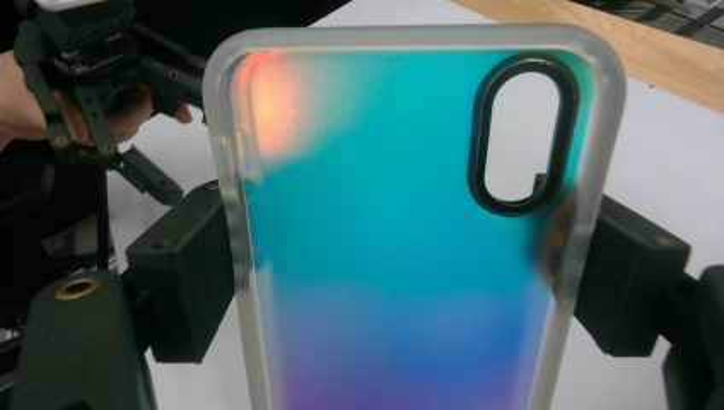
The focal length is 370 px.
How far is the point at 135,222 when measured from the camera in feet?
1.294

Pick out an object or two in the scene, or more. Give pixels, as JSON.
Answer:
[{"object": "case", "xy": [402, 231]}]

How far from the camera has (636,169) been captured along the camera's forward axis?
0.921ft

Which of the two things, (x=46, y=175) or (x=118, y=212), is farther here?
(x=118, y=212)

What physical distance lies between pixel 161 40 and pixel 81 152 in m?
0.099

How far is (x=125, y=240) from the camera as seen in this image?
15.07 inches

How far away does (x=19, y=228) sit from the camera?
40.4 cm

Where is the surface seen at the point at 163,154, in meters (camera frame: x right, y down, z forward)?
(-0.244, -0.064, 0.456)

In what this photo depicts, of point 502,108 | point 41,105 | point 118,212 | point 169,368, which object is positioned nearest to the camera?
point 41,105

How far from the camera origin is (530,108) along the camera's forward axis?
0.345 m

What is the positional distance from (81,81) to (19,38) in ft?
0.115

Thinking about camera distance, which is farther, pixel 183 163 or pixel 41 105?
pixel 183 163

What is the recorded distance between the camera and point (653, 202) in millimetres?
263

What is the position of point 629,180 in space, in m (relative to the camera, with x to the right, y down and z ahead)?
(0.203, -0.019, 0.277)

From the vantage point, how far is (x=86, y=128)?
232mm

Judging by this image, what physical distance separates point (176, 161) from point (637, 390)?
468 millimetres

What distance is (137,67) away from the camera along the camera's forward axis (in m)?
0.247

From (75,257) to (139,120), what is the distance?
1.224 metres
